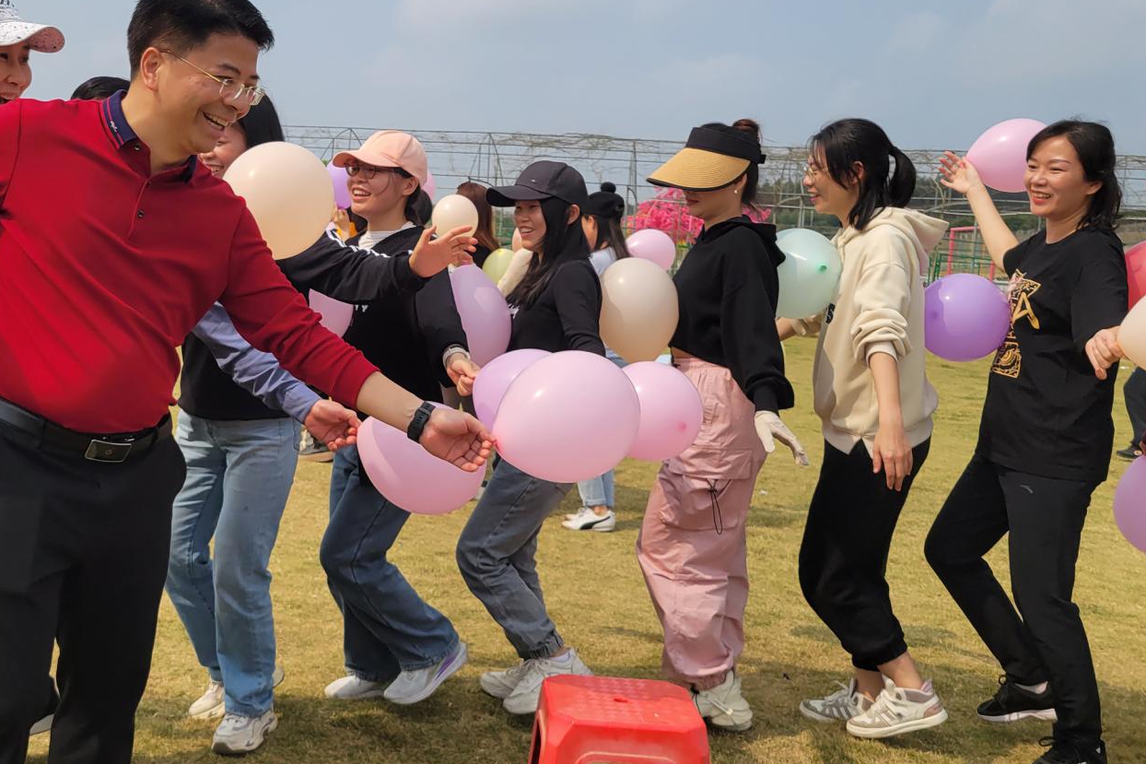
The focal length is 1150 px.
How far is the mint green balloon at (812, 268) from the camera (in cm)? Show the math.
Edge pixels: (807, 228), (807, 318)
Physical size ≈ 29.4 cm
Size in pixels = 318 − 228 = 90 px
Distance = focal length × physical size / size in pixels = 1150 × 29.4 / 90 = 375.7 cm
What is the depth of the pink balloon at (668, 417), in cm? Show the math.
Edge pixels: (656, 361), (656, 461)
Physical size ≈ 27.2 cm
Size in pixels = 461 − 361 = 100 px
Distance = focal length × physical size / size in pixels = 1150 × 27.2 / 100 = 312.8 cm
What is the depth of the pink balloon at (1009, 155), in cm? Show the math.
Edge pixels: (1020, 118), (997, 191)
Physical size ≈ 27.7 cm
Size in pixels = √((1020 − 997)² + (191 − 118)²) = 77 px
Distance = focal length × physical size / size in pixels = 1150 × 27.7 / 77 = 413.7 cm
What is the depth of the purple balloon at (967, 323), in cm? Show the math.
Edge pixels: (966, 273), (966, 362)
Physical size ≈ 30.0 cm
Size in pixels = 362 − 273 = 89 px
Distance = focal length × physical size / size in pixels = 1150 × 30.0 / 89 = 387.6 cm
